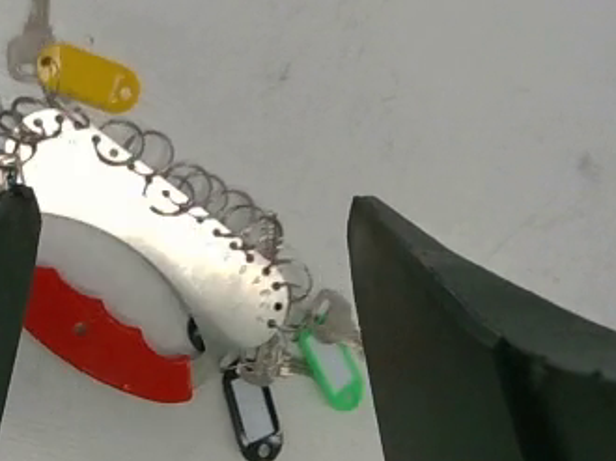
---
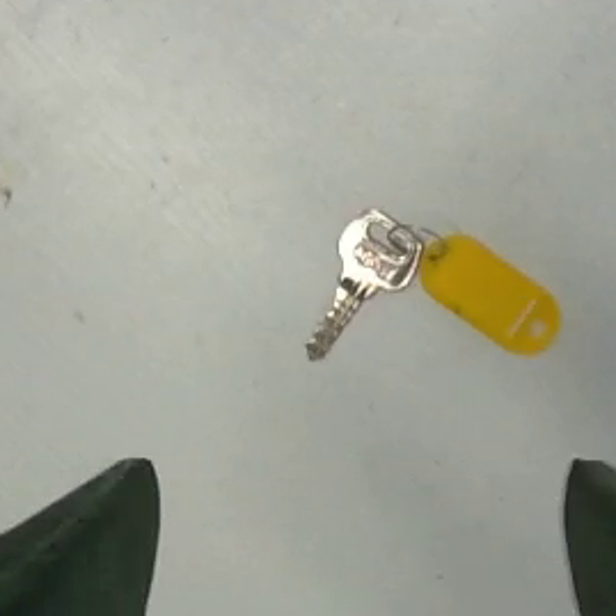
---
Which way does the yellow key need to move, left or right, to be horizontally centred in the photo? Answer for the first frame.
right
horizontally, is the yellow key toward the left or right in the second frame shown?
right
